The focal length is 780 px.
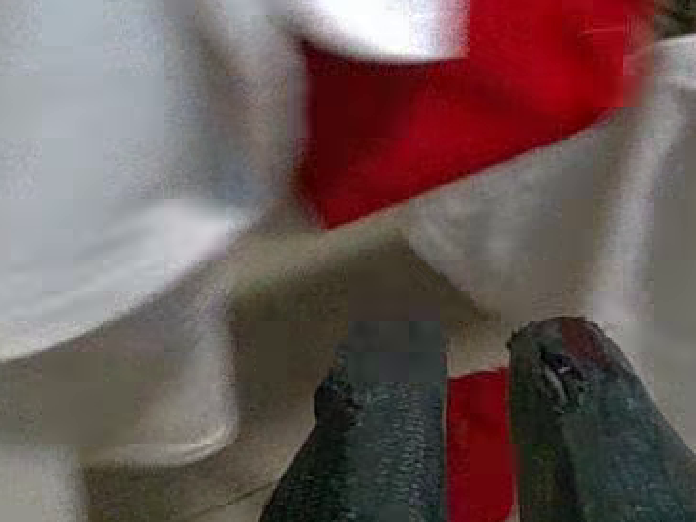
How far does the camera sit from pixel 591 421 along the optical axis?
0.225ft

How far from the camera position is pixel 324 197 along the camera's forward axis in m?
0.213

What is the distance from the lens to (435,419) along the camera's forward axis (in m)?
0.073

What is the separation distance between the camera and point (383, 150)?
0.203 m

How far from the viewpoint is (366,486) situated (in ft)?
0.209

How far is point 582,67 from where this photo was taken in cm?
20.2

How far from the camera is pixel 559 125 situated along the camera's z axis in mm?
207

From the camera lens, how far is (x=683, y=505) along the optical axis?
6.0 cm

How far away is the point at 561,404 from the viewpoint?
7.1 cm
